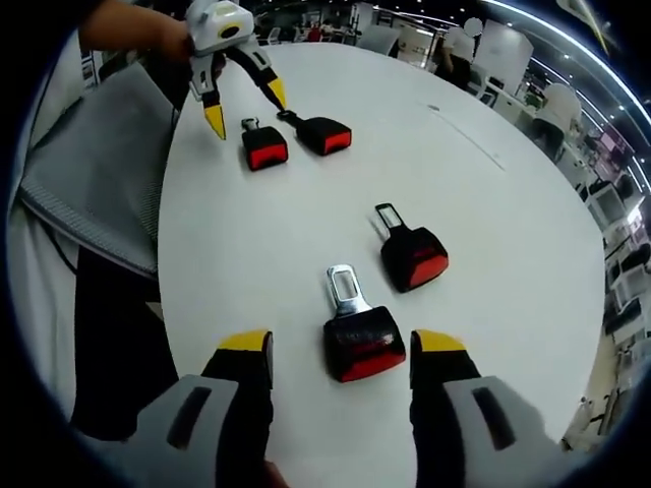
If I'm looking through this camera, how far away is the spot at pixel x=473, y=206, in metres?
0.266 m.
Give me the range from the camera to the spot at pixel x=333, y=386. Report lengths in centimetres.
13.5 cm.
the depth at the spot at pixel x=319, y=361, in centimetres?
14.5 cm.
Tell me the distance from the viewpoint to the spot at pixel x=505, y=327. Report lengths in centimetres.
16.8 cm.
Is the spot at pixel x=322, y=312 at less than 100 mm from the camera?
No.
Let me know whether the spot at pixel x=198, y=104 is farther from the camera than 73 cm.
No.
